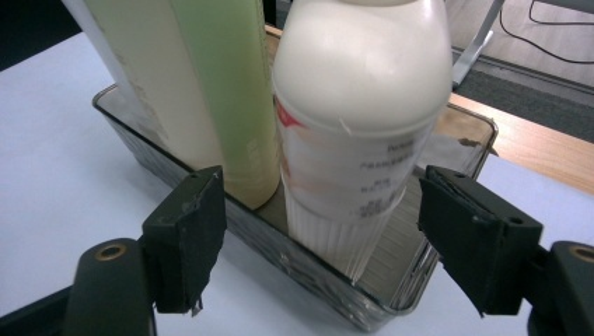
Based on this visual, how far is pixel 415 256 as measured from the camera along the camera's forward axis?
0.230m

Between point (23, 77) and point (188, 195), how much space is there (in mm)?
444

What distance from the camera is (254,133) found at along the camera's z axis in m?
0.186

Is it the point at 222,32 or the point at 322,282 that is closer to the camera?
the point at 222,32

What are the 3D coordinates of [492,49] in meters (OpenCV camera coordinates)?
(0.916, -0.552, 1.413)

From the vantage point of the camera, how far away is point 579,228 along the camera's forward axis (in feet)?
0.786

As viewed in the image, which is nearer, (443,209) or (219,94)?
(443,209)

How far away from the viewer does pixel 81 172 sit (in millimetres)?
287

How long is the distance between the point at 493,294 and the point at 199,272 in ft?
0.233

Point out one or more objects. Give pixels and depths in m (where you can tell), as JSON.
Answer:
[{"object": "tray", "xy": [329, 293]}, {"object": "green bottle", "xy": [216, 90], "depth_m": 0.149}, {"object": "cream bottle", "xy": [360, 133], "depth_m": 0.082}]

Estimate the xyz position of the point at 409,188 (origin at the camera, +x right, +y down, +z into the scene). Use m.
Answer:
(0.099, 0.018, 0.266)

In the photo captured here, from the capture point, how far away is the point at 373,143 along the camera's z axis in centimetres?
8.5

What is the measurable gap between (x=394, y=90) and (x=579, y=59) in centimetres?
183.4

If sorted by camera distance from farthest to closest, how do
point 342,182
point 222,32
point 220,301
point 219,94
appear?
point 220,301 → point 219,94 → point 222,32 → point 342,182

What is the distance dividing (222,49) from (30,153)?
29.0 cm

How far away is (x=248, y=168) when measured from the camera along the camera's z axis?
0.672ft

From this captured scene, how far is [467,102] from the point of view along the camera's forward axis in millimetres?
350

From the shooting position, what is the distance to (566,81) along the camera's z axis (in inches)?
50.08
